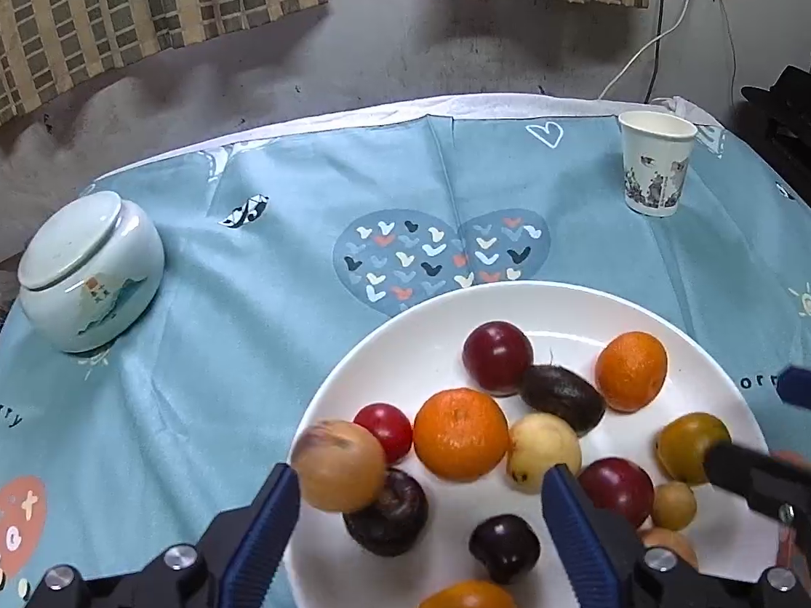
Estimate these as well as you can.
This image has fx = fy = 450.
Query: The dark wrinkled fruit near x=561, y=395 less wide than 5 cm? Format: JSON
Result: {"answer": true}
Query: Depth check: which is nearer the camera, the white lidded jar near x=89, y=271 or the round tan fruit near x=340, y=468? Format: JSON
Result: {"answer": "round tan fruit"}
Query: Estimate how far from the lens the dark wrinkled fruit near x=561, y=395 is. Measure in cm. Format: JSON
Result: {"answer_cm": 20.4}
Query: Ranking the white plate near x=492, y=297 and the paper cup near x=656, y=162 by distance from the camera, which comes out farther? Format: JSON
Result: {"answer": "paper cup"}
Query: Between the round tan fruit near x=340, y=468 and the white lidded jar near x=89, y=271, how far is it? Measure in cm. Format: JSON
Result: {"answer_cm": 23.7}
